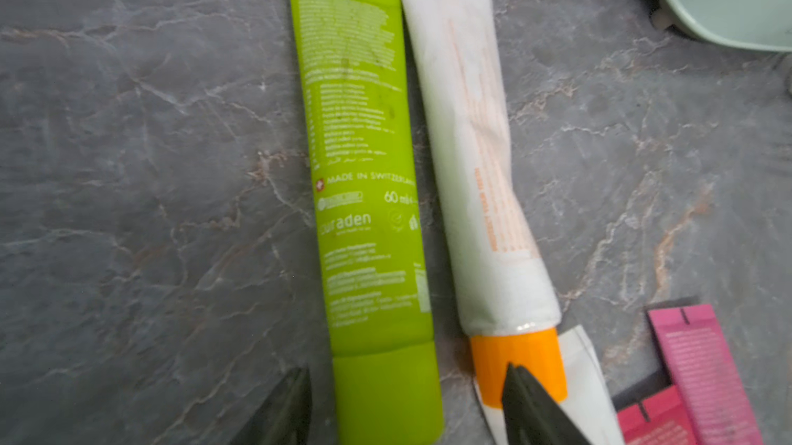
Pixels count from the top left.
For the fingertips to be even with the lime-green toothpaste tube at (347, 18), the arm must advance 7.6 centimetres.
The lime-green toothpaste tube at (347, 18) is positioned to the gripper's left.
